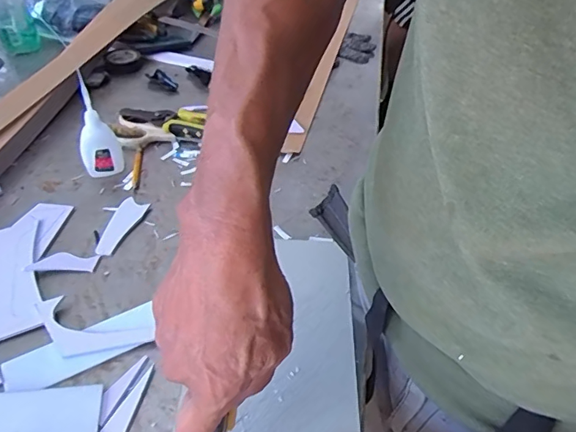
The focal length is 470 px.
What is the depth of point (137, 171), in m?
0.574
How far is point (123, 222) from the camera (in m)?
0.501
